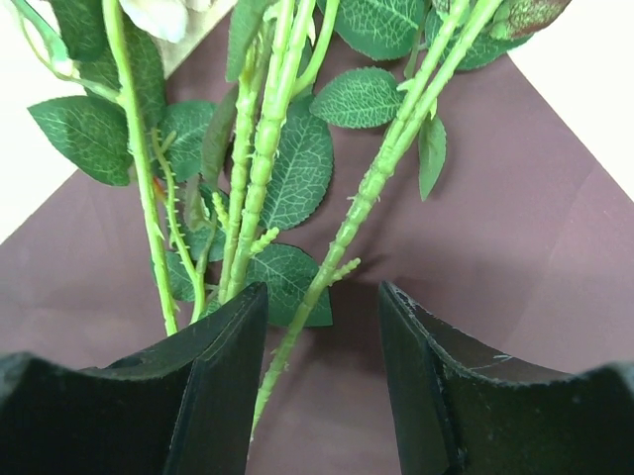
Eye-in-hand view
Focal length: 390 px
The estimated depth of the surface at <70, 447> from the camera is 1.6 inches.
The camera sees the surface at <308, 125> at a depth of 5.7 inches.
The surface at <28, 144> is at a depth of 7.1 inches.
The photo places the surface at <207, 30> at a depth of 5.9 inches.
